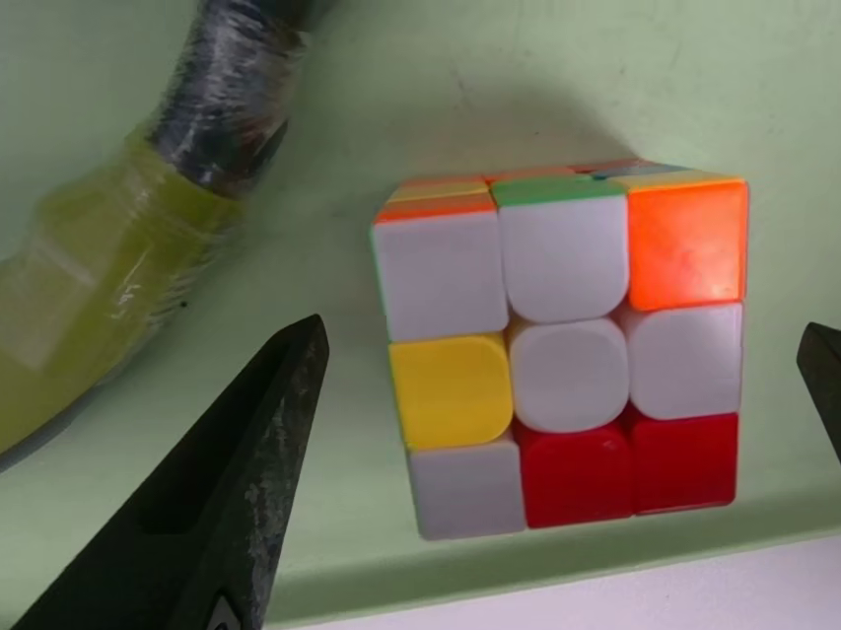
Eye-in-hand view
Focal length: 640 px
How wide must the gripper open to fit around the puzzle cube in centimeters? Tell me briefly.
It's about 2cm across.
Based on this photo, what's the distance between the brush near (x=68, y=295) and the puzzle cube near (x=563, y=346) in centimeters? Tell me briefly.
Just about 9cm.
